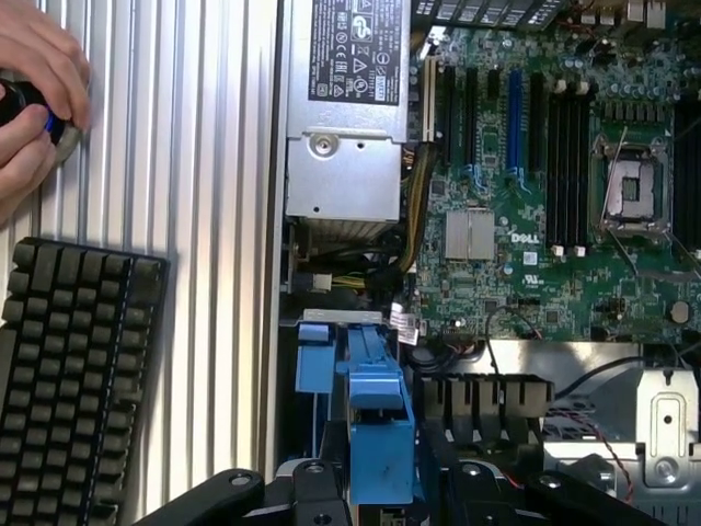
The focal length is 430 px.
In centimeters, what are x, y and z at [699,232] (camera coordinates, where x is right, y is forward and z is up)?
(32.1, 39.1, 3.2)

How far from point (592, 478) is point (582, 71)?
1.120 feet

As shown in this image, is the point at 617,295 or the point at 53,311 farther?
the point at 617,295

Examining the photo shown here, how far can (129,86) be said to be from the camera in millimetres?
393

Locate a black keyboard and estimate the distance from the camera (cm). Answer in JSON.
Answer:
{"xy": [78, 372], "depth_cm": 34.8}

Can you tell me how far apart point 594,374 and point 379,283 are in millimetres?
200

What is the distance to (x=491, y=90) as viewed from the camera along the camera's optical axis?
385 millimetres

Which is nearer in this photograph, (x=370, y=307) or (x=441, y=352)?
(x=370, y=307)

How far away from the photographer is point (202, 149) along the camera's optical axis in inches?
15.62

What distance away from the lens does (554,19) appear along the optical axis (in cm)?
38.2

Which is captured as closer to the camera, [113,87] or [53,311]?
[53,311]

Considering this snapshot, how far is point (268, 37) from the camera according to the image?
1.319 ft

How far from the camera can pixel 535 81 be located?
1.268ft

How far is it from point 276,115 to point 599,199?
1.025 feet

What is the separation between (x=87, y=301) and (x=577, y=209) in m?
0.430

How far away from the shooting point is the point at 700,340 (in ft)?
1.275

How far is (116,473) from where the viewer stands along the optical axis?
351 millimetres

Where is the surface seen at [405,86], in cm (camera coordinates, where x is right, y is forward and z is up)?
(3.1, 23.6, 10.0)
